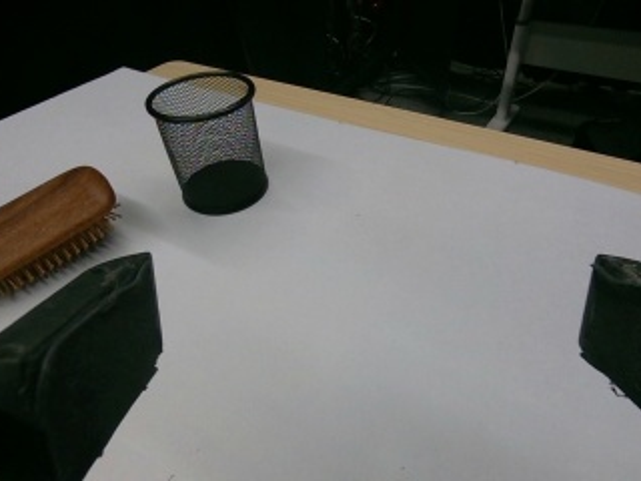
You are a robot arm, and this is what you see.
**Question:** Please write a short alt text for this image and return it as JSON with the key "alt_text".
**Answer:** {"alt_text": "Black mesh cup and wooden bristle brush on a white tabletop, framed by two dark gripper fingers"}

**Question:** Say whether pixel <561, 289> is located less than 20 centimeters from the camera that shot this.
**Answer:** No.

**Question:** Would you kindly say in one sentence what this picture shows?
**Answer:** The picture shows a wooden brush and an empty black mesh cup on a white-covered table, seen between two dark gripper fingers.

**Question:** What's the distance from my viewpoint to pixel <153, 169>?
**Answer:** 46.3 centimeters.

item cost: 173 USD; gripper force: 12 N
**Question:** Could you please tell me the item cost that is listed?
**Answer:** The listed item cost is 173 USD.

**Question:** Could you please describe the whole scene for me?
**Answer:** A black mesh cup stands on a white surface laid over a light wooden table, with a wooden brush lying to its left. Two dark gripper fingers reach in from the left and right edges of the view. The background behind the table is dark, with some cables and a pale metal stand or leg visible.

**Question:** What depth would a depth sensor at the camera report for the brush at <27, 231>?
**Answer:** 33.7 centimeters.

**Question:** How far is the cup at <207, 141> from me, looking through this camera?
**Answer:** 34.6 centimeters.

